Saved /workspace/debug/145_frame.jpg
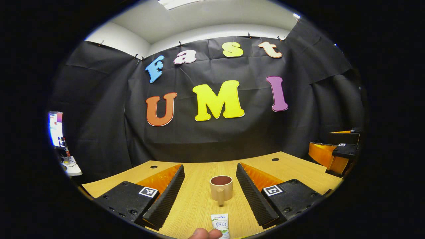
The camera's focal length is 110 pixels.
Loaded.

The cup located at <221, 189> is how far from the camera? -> Estimated at 9.7 inches.
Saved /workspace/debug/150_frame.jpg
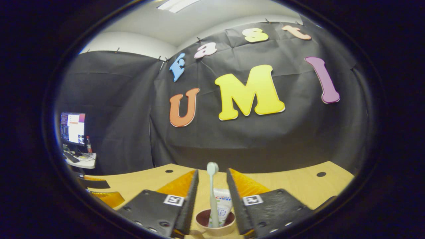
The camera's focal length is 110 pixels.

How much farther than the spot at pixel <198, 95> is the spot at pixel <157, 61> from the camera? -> by 16.1 inches
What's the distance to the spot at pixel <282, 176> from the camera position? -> Its depth is about 15.5 inches.
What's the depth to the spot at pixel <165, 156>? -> Maybe 33.7 inches.
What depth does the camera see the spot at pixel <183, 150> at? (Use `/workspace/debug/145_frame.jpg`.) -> Around 27.9 inches.
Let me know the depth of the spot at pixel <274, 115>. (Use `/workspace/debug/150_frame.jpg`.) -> Maybe 19.2 inches.
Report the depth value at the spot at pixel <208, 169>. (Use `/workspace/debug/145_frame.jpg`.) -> It's roughly 21.9 inches from the lens.
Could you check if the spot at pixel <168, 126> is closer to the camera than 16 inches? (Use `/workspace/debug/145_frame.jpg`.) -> no
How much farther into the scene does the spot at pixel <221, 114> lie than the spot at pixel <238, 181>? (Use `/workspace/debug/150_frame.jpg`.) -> Estimated 22.0 inches.
